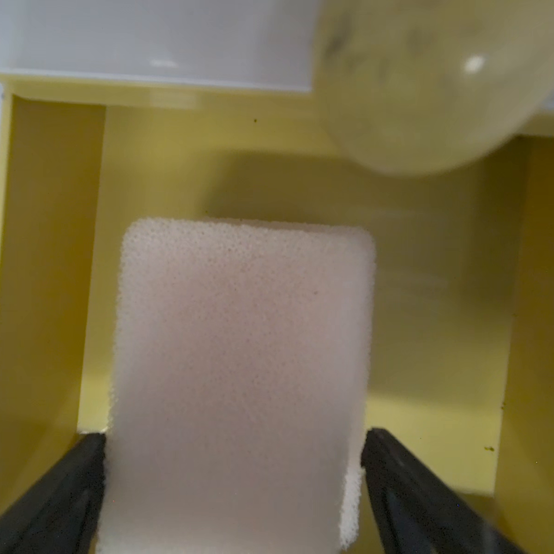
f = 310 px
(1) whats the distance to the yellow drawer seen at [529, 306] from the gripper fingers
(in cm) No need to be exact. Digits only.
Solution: 13
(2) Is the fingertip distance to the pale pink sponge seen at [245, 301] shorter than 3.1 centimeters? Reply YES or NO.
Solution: NO
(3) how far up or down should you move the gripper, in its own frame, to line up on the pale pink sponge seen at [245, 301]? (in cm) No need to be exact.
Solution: up by 4
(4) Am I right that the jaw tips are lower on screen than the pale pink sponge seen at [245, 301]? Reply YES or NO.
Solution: YES
